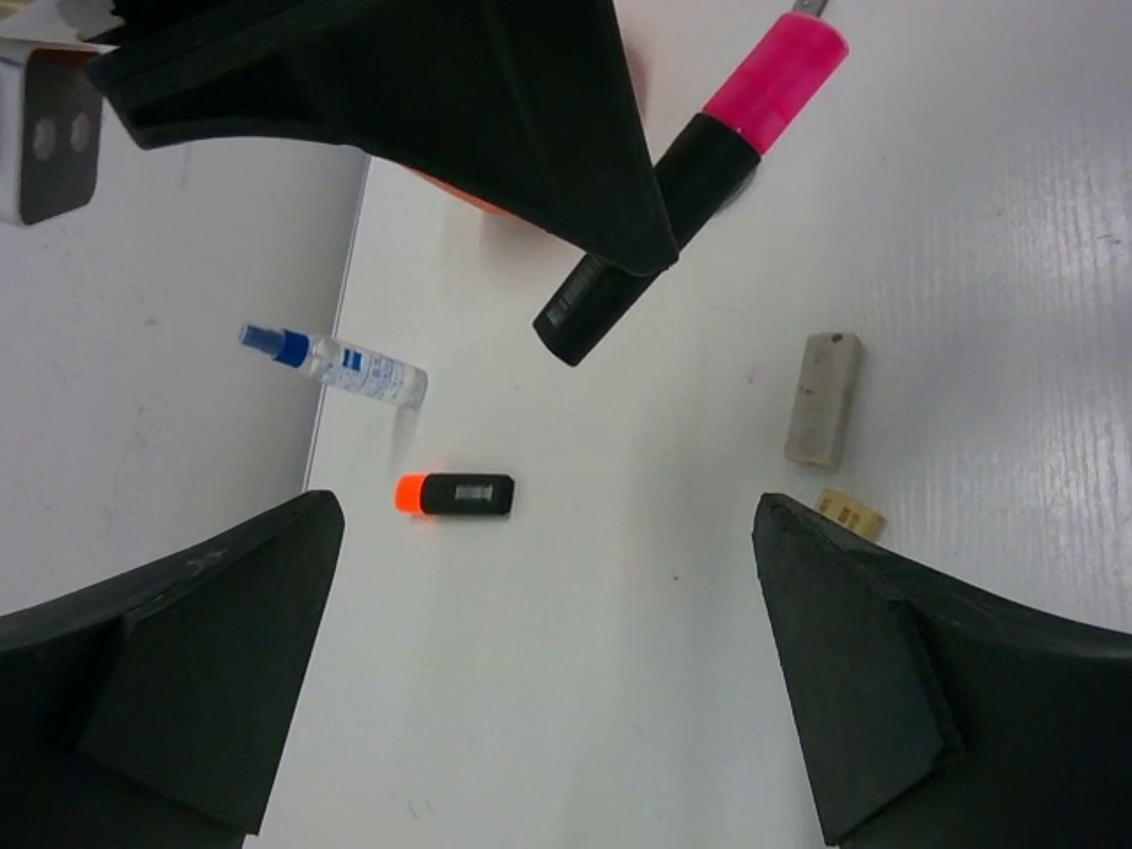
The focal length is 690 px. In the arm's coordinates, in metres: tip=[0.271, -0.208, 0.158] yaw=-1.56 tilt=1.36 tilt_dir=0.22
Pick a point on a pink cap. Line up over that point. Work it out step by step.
Pink cap: pixel (800, 53)
Spot straight below the gripper: (863, 590)
Offset right in the image ≈ 0.062 m, after correcting for the viewing angle (in raw pixels, the point is left of the landing spot)
Offset up in the image ≈ 0.102 m
Image right, in the arm's axes = (cos(yaw), sin(yaw)) = (cos(-1.56), sin(-1.56)) = (0.011, -1.000)
Image up, in the arm's axes = (-sin(yaw), cos(yaw)) = (1.000, 0.011)
Move = offset right × image right + offset up × image up = 0.062 × (0.011, -1.000) + 0.102 × (1.000, 0.011) = (0.103, -0.061) m
Target = tip + move = (0.271, -0.208) + (0.103, -0.061) = (0.374, -0.269) m
Length of the move = √(0.103² + (-0.061)²) = 0.120 m
Lined up to begin with (within 0.02 m)? 0.120 ≥ 0.02, so no
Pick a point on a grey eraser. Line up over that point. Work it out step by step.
Grey eraser: pixel (832, 363)
Spot straight below the gripper: (863, 590)
Offset right in the image ≈ 0.007 m, after correcting for the viewing angle (in raw pixels, the point is left of the landing spot)
Offset up in the image ≈ 0.087 m
Image right, in the arm's axes = (cos(yaw), sin(yaw)) = (cos(-1.56), sin(-1.56)) = (0.011, -1.000)
Image up, in the arm's axes = (-sin(yaw), cos(yaw)) = (1.000, 0.011)
Move = offset right × image right + offset up × image up = 0.007 × (0.011, -1.000) + 0.087 × (1.000, 0.011) = (0.087, -0.006) m
Target = tip + move = (0.271, -0.208) + (0.087, -0.006) = (0.358, -0.214) m
Length of the move = √(0.087² + (-0.006)²) = 0.087 m
Lined up to begin with (within 0.02 m)? 0.087 ≥ 0.02, so no
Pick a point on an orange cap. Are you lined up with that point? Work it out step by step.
Orange cap: pixel (411, 485)
Spot straight below the gripper: (863, 590)
Offset right in the image ≈ -0.277 m
Offset up in the image ≈ 0.099 m
Image right, in the arm's axes = (cos(yaw), sin(yaw)) = (cos(-1.56), sin(-1.56)) = (0.011, -1.000)
Image up, in the arm's axes = (-sin(yaw), cos(yaw)) = (1.000, 0.011)
Move = offset right × image right + offset up × image up = -0.277 × (0.011, -1.000) + 0.099 × (1.000, 0.011) = (0.096, 0.278) m
Target = tip + move = (0.271, -0.208) + (0.096, 0.278) = (0.367, 0.070) m
Length of the move = √(0.096² + 0.278²) = 0.294 m
Lined up (within 0.02 m)? 0.294 ≥ 0.02, so no
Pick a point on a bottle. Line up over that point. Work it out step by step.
Bottle: pixel (356, 370)
Spot straight below the gripper: (863, 590)
Offset right in the image ≈ -0.288 m
Offset up in the image ≈ 0.173 m
Image right, in the arm's axes = (cos(yaw), sin(yaw)) = (cos(-1.56), sin(-1.56)) = (0.011, -1.000)
Image up, in the arm's axes = (-sin(yaw), cos(yaw)) = (1.000, 0.011)
Move = offset right × image right + offset up × image up = -0.288 × (0.011, -1.000) + 0.173 × (1.000, 0.011) = (0.170, 0.290) m
Target = tip + move = (0.271, -0.208) + (0.170, 0.290) = (0.441, 0.082) m
Length of the move = √(0.170² + 0.290²) = 0.336 m
Lined up to begin with (within 0.02 m)? 0.336 ≥ 0.02, so no
